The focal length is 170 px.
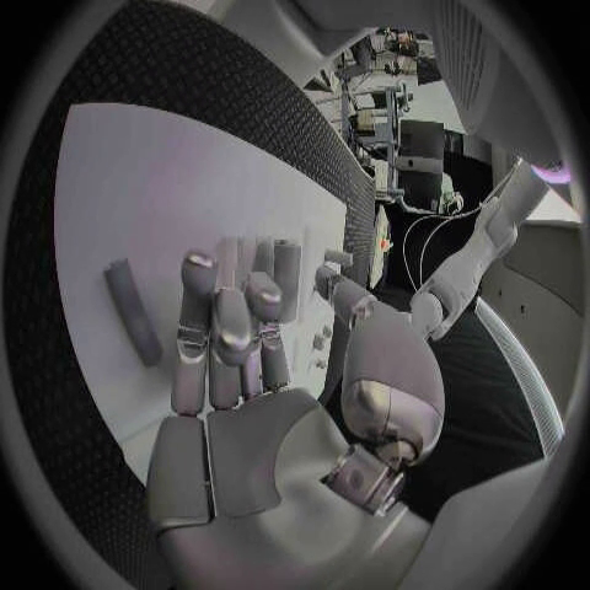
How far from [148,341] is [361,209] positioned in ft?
1.639

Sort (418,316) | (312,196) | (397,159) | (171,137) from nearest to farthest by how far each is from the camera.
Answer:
(171,137) → (312,196) → (418,316) → (397,159)

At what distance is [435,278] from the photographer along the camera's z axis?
328 millimetres

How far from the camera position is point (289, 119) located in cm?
14.2

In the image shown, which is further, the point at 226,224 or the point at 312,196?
the point at 312,196

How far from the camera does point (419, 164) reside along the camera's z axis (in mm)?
761

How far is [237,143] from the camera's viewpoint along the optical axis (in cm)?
10.4

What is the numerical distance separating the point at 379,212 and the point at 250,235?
1387mm

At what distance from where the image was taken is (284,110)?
0.437ft

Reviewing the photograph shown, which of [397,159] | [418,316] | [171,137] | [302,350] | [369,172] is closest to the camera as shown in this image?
[171,137]

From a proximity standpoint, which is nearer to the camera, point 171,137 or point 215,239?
point 171,137

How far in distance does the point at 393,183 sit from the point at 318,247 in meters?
1.102

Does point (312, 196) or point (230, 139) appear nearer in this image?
point (230, 139)

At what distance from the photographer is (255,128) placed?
0.113 m

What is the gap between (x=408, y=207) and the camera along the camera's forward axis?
0.961 m

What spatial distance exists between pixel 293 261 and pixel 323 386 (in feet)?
1.225

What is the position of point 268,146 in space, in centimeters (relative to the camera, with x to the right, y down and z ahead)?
(-2.1, -11.1, 13.0)

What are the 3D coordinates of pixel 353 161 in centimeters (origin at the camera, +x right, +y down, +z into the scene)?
(14.4, -24.7, 31.9)

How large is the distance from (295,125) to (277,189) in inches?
2.95

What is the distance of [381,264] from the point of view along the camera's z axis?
1615 mm

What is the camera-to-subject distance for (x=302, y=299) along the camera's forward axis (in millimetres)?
221

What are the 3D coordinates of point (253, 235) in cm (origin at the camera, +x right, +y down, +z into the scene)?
(-3.2, -4.1, 13.7)

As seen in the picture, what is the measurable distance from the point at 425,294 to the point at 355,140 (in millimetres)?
1118
